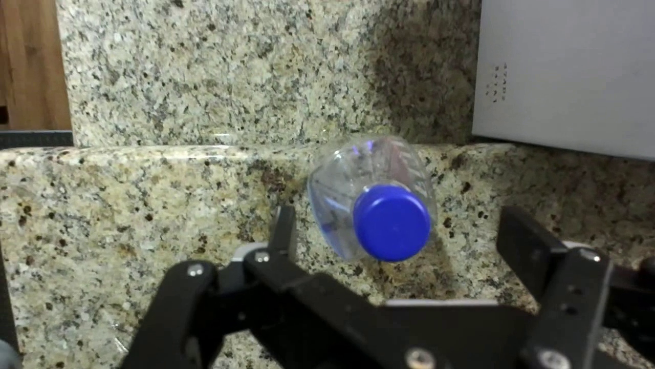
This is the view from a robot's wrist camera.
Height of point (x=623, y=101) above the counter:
4 inches
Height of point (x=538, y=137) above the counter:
1 inch
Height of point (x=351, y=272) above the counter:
0 inches
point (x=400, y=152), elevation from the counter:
5 inches
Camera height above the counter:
13 inches
